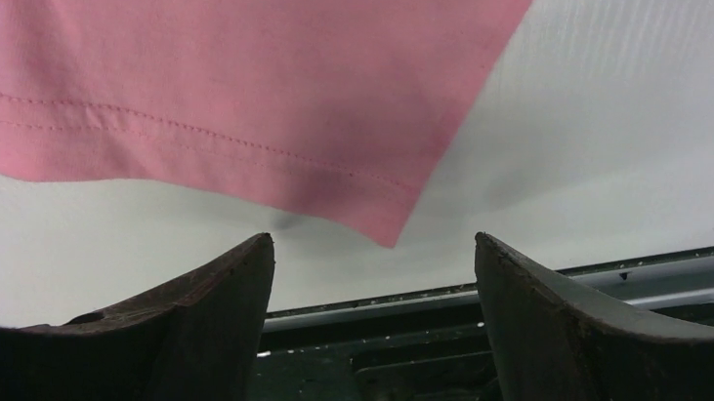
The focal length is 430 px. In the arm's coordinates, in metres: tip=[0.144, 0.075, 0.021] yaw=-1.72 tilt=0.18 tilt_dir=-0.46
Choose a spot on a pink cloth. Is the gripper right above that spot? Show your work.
Pink cloth: at (246, 64)
Going straight down, the gripper lands at: (372, 221)
Offset right in the image: about -0.034 m
Offset up in the image: about 0.064 m
Image right, in the arm's axes = (cos(yaw), sin(yaw)) = (cos(-1.72), sin(-1.72)) = (-0.149, -0.989)
Image up, in the arm's axes = (-sin(yaw), cos(yaw)) = (0.989, -0.149)
Move = offset right * image right + offset up * image up = -0.034 * (-0.149, -0.989) + 0.064 * (0.989, -0.149) = (0.068, 0.024) m
Target = tip + move = (0.144, 0.075) + (0.068, 0.024) = (0.212, 0.099) m
Length of the move = sqrt(0.068^2 + 0.024^2) = 0.072 m
Lined up (within 0.02 m)? 0.072 >= 0.02, so no
